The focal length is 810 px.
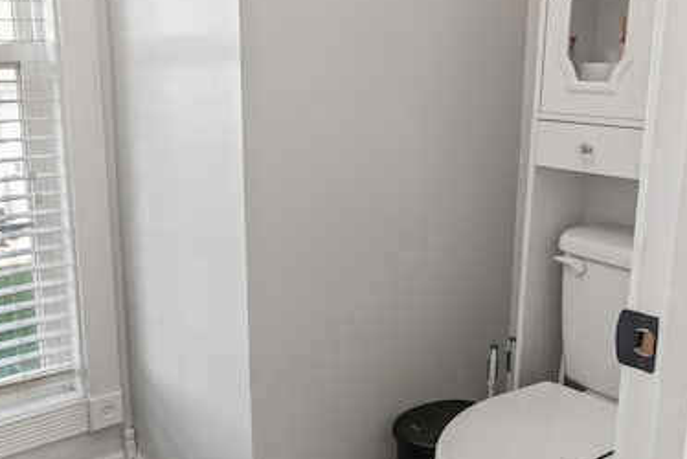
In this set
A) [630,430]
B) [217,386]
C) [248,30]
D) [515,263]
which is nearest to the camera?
[630,430]

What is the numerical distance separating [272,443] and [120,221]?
0.76 m

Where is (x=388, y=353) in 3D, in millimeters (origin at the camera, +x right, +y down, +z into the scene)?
(113, 312, 2053)

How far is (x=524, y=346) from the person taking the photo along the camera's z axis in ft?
7.02

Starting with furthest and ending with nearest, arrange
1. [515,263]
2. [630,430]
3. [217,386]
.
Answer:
[515,263] → [217,386] → [630,430]

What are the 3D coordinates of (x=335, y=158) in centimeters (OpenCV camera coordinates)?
(-2, -16, 184)

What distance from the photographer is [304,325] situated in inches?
73.3

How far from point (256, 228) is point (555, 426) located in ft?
2.56

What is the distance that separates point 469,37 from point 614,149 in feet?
1.54

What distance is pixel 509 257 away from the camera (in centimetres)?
232

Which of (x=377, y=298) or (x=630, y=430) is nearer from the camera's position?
(x=630, y=430)

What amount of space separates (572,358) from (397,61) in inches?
33.9

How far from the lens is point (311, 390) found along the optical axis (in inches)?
75.1

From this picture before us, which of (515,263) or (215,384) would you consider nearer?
(215,384)

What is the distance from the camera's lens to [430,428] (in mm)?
2021

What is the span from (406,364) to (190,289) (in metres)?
0.59

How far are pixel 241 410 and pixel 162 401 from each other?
16.7 inches

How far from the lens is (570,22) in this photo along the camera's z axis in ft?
6.20

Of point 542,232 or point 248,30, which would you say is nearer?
point 248,30

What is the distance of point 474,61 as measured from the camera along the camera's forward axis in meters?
2.07

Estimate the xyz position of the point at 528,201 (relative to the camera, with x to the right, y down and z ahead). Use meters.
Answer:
(0.46, -0.07, 2.06)

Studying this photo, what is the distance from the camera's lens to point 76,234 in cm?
212

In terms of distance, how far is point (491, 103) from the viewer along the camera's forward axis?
215 centimetres
